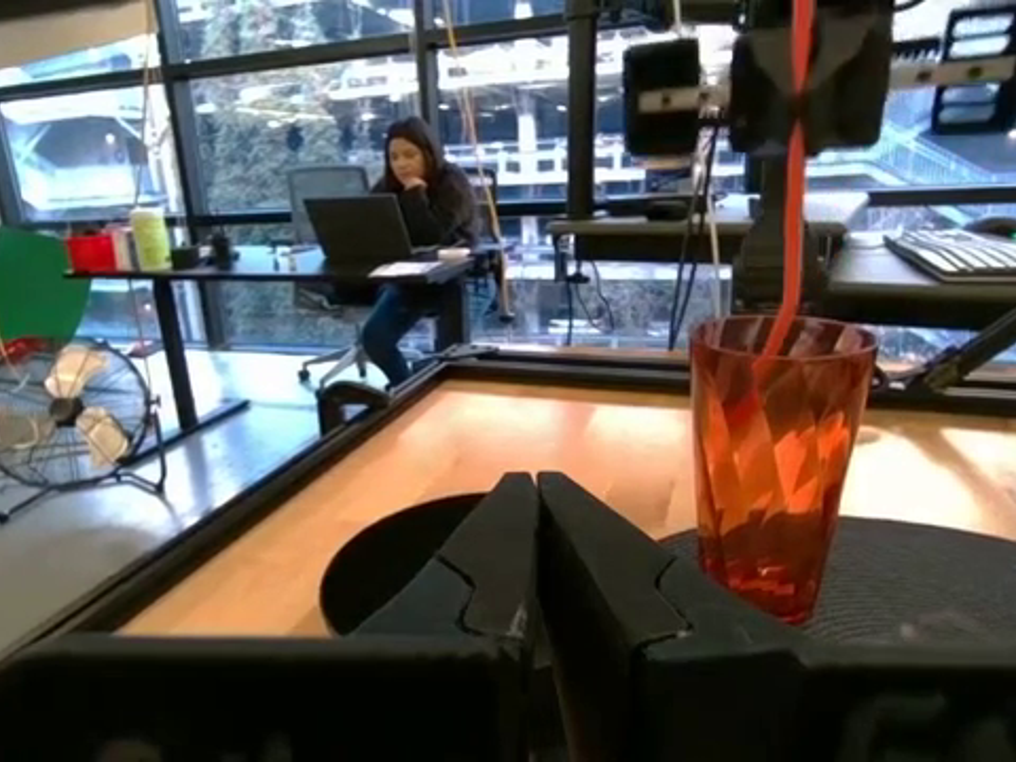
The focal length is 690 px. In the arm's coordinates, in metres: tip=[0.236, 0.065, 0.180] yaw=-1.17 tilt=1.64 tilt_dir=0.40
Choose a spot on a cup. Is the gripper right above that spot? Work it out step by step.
Cup: pixel (775, 458)
Where the gripper would land: below the picture
Offset right in the picture ≈ 0.139 m
Offset up in the picture ≈ 0.212 m
Picture right, in the arm's axes = (cos(yaw), sin(yaw)) = (cos(-1.17), sin(-1.17)) = (0.390, -0.921)
Picture up, in the arm's axes = (-sin(yaw), cos(yaw)) = (0.921, 0.390)
Move = offset right × picture right + offset up × picture up = 0.139 × (0.390, -0.921) + 0.212 × (0.921, 0.390) = (0.249, -0.045) m
Target = tip + move = (0.236, 0.065) + (0.249, -0.045) = (0.485, 0.020) m
Distance to move = √(0.249² + (-0.045)²) = 0.253 m
Lined up (within 0.02 m)? 0.253 ≥ 0.02, so no
